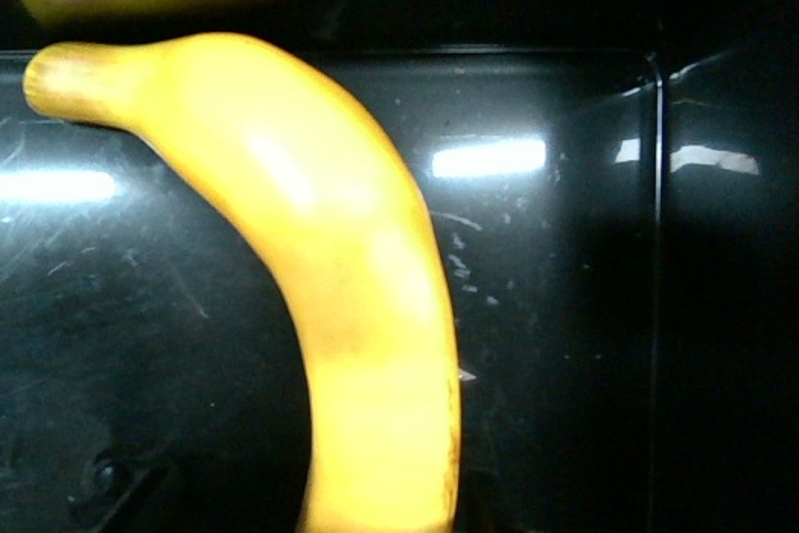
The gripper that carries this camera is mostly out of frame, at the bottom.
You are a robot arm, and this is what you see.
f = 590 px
### For alignment with the banana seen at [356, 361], how should the TCP move across and up or down in its own frame?
right 0.010 m / up 0.053 m

